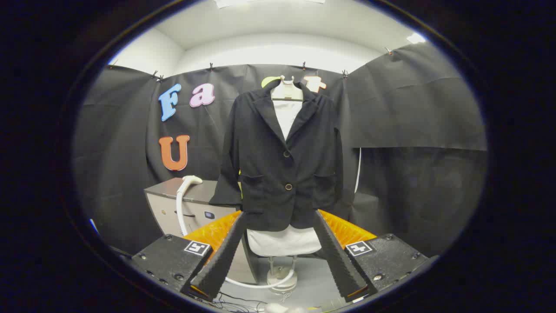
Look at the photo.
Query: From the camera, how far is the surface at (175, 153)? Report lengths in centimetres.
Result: About 80.6 cm from the camera.
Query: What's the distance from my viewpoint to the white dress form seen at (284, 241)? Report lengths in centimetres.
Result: The depth is 44.3 cm.
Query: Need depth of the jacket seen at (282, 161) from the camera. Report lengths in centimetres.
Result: The camera is 47.3 cm from the jacket seen at (282, 161).
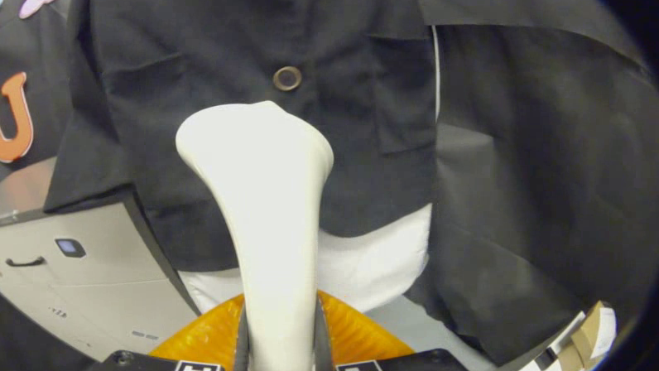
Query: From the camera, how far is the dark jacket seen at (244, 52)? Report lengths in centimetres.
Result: About 19.7 cm from the camera.
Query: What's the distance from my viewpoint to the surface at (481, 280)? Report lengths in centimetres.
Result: The depth is 85.6 cm.
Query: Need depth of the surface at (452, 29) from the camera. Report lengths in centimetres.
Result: The camera is 62.0 cm from the surface at (452, 29).
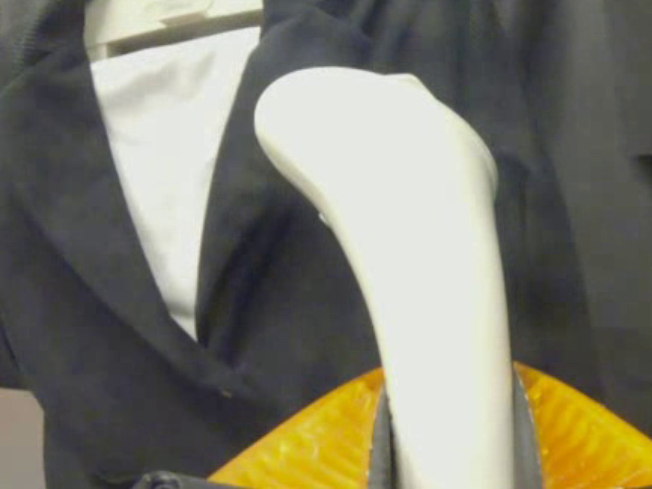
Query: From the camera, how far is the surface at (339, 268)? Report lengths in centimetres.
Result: About 26.2 cm from the camera.
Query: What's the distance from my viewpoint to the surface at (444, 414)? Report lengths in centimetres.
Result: The depth is 10.9 cm.
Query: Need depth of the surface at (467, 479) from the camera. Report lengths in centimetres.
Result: The camera is 10.0 cm from the surface at (467, 479).
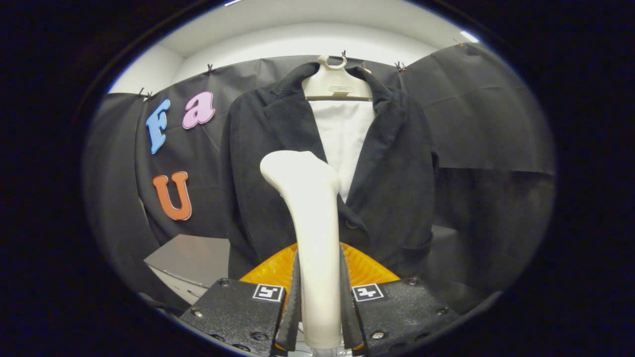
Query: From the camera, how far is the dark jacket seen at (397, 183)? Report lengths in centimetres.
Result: About 24.2 cm from the camera.
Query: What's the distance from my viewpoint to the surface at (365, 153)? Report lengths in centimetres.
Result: The depth is 22.8 cm.
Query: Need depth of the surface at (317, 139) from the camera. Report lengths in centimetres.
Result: The camera is 21.3 cm from the surface at (317, 139).
